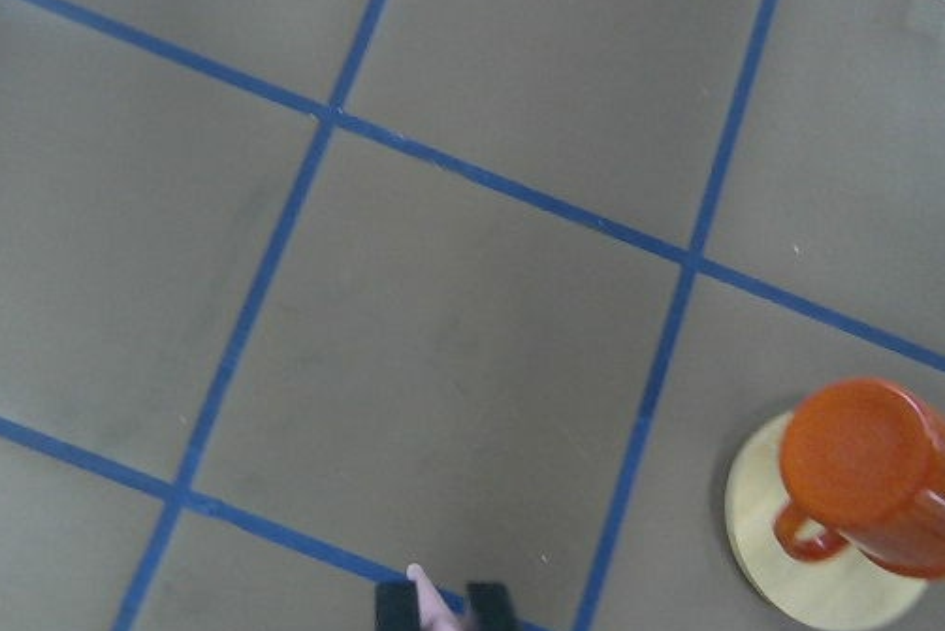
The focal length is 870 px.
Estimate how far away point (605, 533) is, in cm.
50.1
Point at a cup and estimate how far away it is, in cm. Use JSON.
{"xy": [876, 466], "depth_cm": 36.1}
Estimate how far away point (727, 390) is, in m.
0.521
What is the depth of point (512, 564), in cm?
49.4
